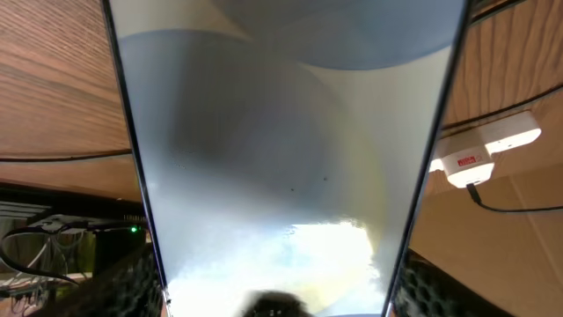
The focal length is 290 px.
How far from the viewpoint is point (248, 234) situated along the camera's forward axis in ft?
0.270

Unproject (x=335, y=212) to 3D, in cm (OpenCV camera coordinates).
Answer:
(1.4, 1.5, 7.8)

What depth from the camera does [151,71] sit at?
0.206 ft

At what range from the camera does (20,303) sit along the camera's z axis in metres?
1.179

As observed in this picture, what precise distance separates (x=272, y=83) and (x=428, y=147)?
41mm

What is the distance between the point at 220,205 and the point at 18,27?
0.146 m

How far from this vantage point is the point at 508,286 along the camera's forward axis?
598mm

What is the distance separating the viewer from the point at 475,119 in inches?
12.57

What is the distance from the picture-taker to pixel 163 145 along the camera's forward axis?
7.1 cm

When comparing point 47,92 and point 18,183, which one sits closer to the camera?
point 47,92

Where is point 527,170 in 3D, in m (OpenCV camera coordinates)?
(0.536, 0.025, 0.619)

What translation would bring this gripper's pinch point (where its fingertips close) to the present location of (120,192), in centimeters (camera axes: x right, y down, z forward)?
(-20.2, 0.8, 26.0)

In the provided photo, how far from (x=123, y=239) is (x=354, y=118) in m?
0.390

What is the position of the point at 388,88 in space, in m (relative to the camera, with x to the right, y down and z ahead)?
(0.023, -0.015, 0.063)

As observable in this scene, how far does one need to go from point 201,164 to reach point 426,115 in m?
0.055

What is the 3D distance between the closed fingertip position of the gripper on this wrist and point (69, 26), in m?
0.151

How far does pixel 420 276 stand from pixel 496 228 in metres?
0.721

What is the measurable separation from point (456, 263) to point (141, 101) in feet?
2.532

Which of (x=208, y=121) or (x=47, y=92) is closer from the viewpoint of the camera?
(x=208, y=121)

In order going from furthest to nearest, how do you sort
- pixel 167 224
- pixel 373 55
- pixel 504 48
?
pixel 504 48
pixel 167 224
pixel 373 55

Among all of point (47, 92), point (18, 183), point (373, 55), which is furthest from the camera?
point (18, 183)

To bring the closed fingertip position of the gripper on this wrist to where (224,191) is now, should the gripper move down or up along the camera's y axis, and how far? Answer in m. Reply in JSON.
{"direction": "up", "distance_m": 0.025}

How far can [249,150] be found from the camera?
70mm

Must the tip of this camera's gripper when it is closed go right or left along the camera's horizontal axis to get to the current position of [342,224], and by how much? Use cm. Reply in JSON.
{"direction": "right", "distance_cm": 1.8}

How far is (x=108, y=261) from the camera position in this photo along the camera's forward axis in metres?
0.350

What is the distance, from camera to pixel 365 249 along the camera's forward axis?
8.3 centimetres

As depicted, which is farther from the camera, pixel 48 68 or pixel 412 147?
pixel 48 68
